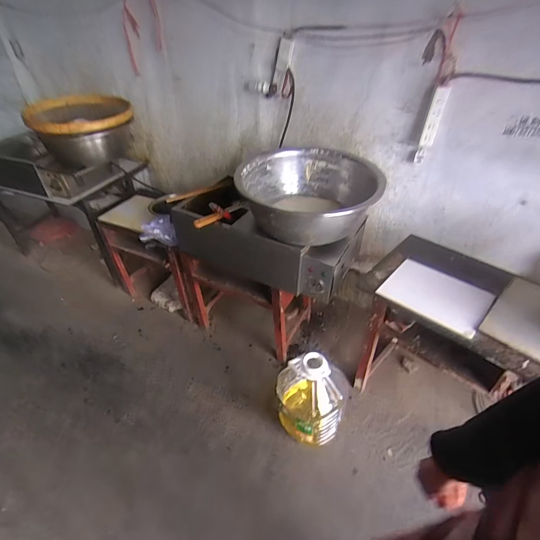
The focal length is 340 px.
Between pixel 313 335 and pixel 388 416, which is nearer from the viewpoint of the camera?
pixel 388 416

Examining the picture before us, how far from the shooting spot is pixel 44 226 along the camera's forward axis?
205.6 centimetres

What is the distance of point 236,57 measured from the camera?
55.60 inches

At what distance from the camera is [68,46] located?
1.651 m

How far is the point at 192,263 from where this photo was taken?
1.541 meters

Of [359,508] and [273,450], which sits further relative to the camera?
[273,450]

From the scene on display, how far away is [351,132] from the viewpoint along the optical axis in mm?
1395

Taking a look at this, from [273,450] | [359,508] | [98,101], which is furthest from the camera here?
[98,101]

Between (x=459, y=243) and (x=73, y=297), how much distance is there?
203.3 centimetres

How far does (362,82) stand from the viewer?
1.288m

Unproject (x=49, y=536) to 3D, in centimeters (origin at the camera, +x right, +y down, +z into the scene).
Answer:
(-75.5, 91.4, 116.2)

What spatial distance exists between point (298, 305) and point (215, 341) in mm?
468

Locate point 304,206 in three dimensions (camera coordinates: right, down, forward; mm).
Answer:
(144, -263, 1399)

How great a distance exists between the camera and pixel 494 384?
1017 millimetres

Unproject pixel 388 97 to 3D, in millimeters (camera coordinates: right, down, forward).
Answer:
(440, -642, 1262)

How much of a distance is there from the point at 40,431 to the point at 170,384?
53.9 cm

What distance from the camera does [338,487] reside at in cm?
122.9

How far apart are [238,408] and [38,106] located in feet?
5.534

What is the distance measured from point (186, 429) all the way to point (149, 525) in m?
0.330

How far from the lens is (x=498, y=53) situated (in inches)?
37.80

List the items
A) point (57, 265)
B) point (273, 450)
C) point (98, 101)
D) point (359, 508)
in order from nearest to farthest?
point (359, 508) < point (273, 450) < point (98, 101) < point (57, 265)

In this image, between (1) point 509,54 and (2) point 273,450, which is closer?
(1) point 509,54

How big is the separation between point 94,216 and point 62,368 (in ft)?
2.496
